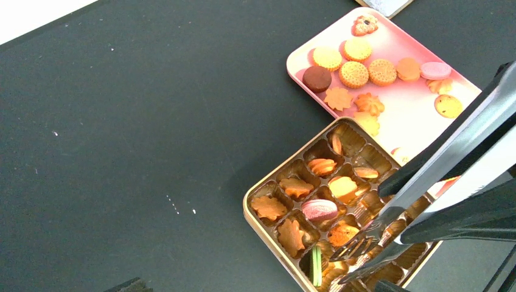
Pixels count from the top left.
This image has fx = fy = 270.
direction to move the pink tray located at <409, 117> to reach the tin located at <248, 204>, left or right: left
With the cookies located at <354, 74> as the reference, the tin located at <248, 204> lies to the left in the picture.
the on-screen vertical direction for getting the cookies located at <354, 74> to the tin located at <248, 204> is down
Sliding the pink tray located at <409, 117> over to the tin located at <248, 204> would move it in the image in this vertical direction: down.
